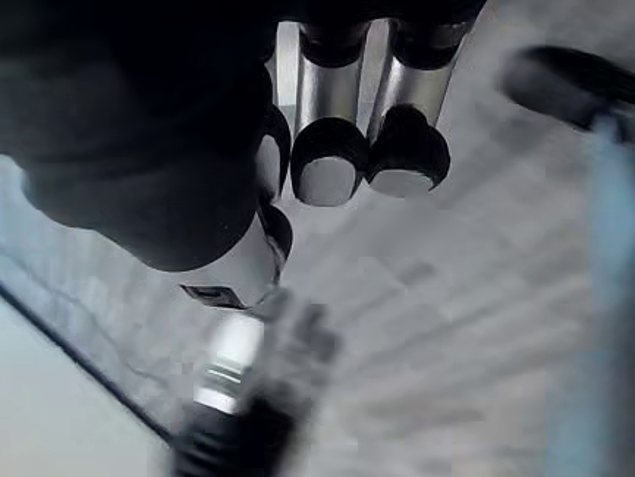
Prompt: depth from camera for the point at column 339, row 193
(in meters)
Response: ~0.158 meters

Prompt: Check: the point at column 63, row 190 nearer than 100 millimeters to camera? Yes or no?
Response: yes

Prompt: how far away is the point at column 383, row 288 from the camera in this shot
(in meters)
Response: ~0.846 meters

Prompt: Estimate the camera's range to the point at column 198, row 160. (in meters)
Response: ~0.071 meters

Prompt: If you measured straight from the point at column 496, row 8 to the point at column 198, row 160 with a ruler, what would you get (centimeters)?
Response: ~58.6 centimeters

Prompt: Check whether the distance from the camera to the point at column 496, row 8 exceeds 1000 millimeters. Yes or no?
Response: no

